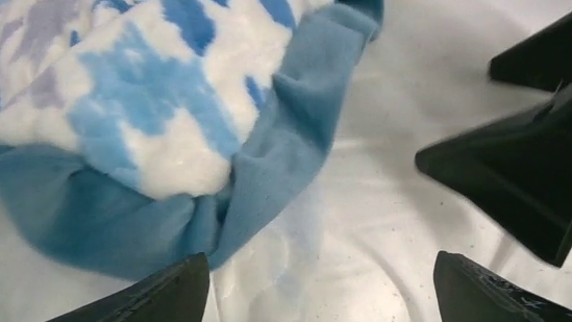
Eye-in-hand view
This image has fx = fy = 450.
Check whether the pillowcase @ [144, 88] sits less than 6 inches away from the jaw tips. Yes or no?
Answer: yes
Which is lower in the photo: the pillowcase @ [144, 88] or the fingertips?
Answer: the fingertips
